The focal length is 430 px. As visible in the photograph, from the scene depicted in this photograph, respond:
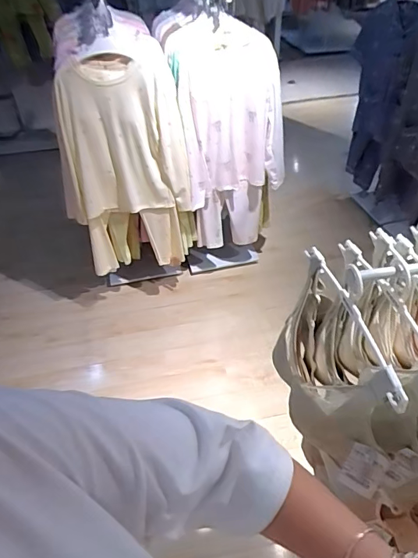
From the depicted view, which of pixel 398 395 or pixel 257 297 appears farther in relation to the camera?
pixel 257 297

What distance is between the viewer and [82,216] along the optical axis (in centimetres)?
182.0

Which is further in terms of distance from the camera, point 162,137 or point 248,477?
point 162,137

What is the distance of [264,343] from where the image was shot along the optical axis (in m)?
2.01

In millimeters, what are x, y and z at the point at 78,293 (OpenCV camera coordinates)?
(-700, 80, 2313)

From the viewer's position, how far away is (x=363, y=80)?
2.36 meters

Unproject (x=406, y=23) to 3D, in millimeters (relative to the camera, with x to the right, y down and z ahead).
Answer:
(869, -1123, 1899)

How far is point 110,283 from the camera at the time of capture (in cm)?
231.4

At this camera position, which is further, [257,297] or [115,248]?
[257,297]

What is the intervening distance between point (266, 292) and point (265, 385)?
601mm

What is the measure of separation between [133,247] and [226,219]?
1.961 feet

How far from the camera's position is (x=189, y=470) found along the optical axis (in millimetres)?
376

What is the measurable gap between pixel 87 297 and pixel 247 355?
91.1cm

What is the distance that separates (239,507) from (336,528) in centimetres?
8.7

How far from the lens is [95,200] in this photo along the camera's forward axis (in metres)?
1.82

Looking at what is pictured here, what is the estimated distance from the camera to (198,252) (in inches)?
93.85

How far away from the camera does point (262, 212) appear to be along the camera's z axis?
83.54 inches

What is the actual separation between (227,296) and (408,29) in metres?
1.48

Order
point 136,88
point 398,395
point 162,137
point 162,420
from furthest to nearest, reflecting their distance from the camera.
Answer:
point 162,137 → point 136,88 → point 398,395 → point 162,420

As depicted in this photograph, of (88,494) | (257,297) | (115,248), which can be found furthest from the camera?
(257,297)

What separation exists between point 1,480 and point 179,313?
6.332ft

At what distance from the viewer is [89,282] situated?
7.719ft

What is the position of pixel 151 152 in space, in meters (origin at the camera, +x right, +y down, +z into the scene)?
(-0.230, -0.505, 1.731)
